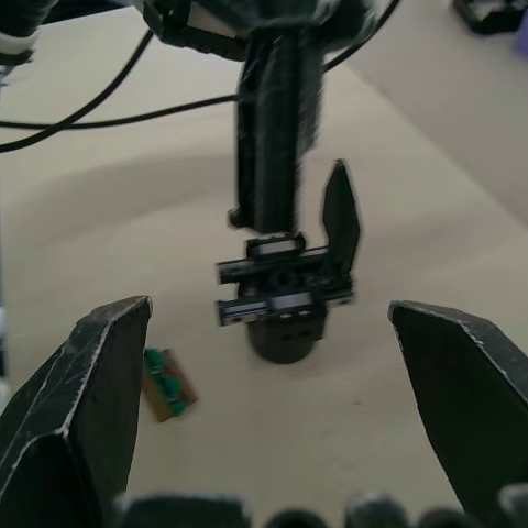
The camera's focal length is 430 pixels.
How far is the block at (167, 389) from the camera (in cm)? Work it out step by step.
Physical span ~ 4.6 cm
Edge pixels: (148, 348), (180, 415)
Span in the image = sqrt((180 - 148)**2 + (415 - 348)**2) = 74 px
Distance = focal length * physical span / span in the image = 430 * 4.6 / 74 = 26.7 cm
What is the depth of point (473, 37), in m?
0.530
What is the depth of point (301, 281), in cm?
22.4
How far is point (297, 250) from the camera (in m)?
0.223
